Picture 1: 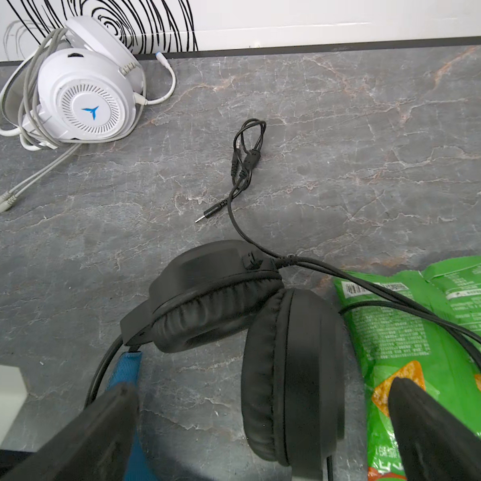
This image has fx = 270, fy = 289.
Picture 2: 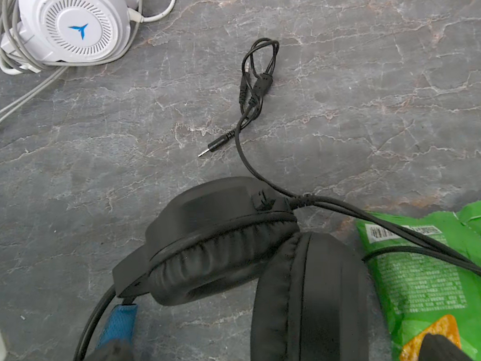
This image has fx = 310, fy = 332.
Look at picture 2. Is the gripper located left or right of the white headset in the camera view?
right
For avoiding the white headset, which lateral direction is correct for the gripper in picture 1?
right
